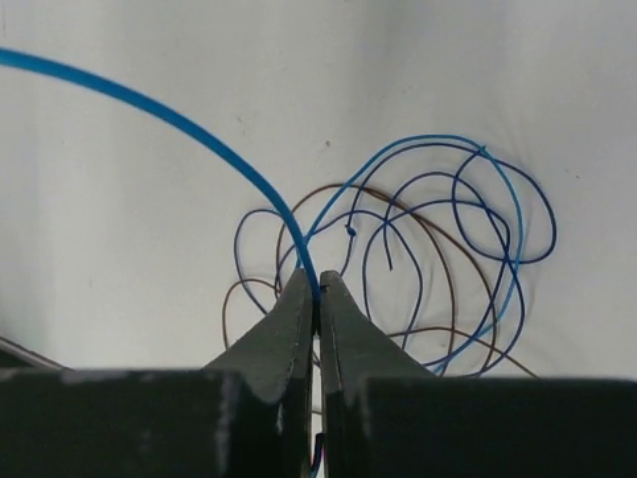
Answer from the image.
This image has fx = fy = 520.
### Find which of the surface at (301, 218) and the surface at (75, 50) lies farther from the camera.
The surface at (75, 50)

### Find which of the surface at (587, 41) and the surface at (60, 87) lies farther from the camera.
The surface at (60, 87)

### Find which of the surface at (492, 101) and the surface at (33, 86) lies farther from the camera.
The surface at (33, 86)

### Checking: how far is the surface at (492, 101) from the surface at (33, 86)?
390 mm

